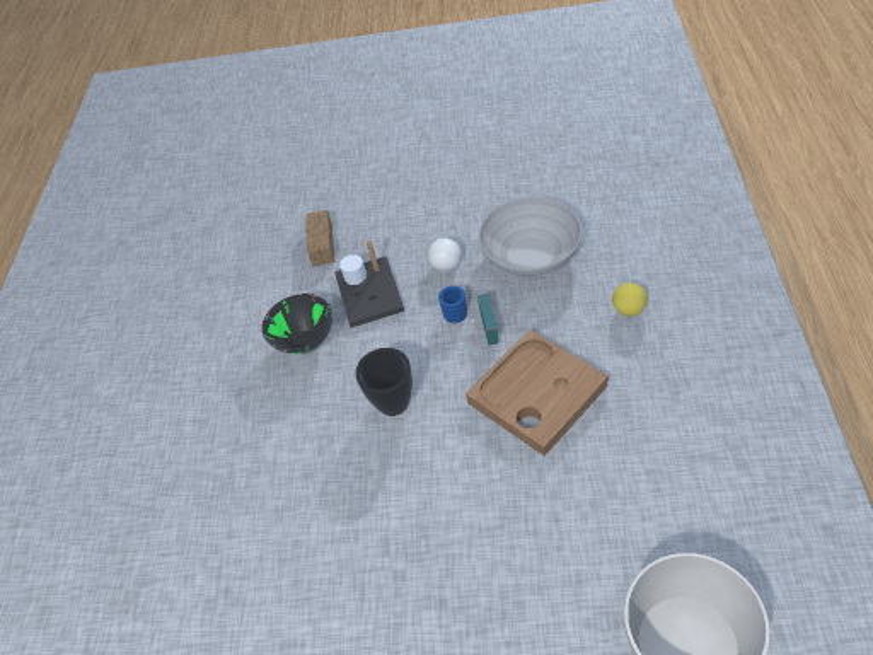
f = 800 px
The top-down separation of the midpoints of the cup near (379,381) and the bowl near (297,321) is 15 centimeters.
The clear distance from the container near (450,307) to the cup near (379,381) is 10 centimeters.
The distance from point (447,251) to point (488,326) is 13 centimeters.
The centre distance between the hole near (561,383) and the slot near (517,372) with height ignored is 5 centimeters.
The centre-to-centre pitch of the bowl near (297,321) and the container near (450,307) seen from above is 19 centimeters.
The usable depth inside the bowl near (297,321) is 4 centimeters.
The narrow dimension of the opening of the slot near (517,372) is 4 centimeters.
